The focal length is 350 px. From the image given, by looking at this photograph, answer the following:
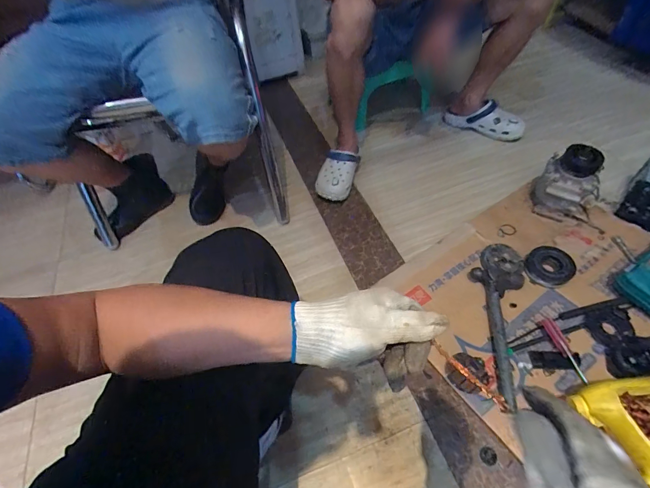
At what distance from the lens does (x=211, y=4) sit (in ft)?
2.226

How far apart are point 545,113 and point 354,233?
38.76 inches

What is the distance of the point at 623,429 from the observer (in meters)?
0.587

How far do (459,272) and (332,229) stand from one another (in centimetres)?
37.6

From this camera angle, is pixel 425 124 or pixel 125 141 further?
pixel 425 124

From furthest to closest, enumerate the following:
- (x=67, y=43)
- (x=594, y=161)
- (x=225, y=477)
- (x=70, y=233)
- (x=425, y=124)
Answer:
(x=425, y=124)
(x=70, y=233)
(x=594, y=161)
(x=67, y=43)
(x=225, y=477)

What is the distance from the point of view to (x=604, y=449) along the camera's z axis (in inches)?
8.55

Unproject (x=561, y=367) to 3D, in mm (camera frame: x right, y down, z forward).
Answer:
(497, 260, 729)

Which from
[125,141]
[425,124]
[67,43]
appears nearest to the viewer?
[67,43]

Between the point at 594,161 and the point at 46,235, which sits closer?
the point at 594,161

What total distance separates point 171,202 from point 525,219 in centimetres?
106.8

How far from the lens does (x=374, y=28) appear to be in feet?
3.339

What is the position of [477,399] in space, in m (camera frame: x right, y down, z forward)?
(0.314, 0.319, 0.711)

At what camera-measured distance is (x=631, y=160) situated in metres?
1.188

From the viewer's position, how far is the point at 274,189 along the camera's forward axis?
111.0 centimetres

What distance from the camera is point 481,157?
4.007 ft

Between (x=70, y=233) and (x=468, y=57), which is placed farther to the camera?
(x=468, y=57)

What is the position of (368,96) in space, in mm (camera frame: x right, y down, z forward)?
(166, -567, 1334)

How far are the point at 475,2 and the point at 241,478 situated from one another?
1.223 m

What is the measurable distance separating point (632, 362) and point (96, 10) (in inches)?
47.67

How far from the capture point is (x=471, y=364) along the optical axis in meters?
0.699

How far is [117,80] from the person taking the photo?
28.60 inches

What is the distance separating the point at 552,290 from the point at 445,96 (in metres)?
0.871
